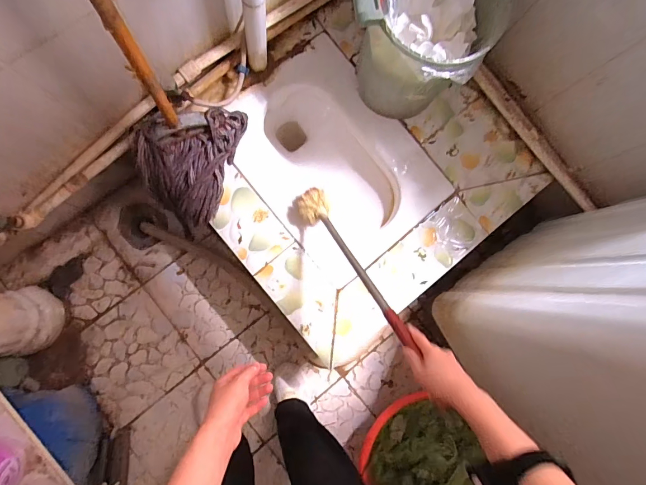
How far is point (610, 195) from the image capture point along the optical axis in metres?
1.135

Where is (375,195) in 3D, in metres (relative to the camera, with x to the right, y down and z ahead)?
(0.149, -0.136, 1.088)

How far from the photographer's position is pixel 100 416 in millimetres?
1033

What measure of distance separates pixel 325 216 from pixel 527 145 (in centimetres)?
67.0

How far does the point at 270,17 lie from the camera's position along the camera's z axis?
911mm

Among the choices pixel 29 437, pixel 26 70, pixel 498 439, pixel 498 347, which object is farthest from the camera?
pixel 498 347

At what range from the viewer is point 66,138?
833mm

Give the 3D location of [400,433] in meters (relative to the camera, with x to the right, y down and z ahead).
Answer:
(0.215, 0.535, 1.054)

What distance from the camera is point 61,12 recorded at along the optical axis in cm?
55.3

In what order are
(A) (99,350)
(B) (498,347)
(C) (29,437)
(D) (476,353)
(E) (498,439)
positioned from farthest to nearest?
(A) (99,350)
(D) (476,353)
(B) (498,347)
(C) (29,437)
(E) (498,439)

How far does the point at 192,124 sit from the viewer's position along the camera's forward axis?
2.839 feet

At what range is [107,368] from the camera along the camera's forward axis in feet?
3.457

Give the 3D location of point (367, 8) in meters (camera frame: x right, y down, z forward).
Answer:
(0.081, -0.434, 0.697)

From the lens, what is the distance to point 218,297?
1.127m

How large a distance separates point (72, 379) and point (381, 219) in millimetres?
1000

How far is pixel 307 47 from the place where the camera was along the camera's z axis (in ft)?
3.399

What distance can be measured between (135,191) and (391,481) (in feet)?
3.681

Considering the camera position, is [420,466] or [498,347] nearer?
[498,347]

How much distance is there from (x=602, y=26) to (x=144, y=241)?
129.0 cm

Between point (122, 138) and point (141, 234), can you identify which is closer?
point (122, 138)

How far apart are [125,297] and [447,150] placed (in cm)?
102.3

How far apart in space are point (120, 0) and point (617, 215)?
4.074ft

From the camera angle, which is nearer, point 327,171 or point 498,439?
point 498,439
